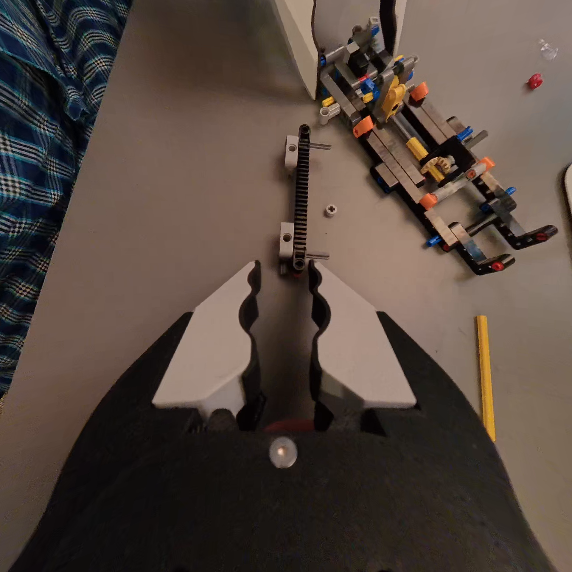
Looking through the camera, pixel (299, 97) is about 18.9 centimetres away.
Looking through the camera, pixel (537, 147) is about 19.1 centimetres away.
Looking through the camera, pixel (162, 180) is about 16.6 centimetres away.
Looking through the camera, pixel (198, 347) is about 7.8 centimetres away.
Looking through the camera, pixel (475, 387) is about 14.6 centimetres away.
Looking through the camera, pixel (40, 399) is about 13.1 centimetres away.
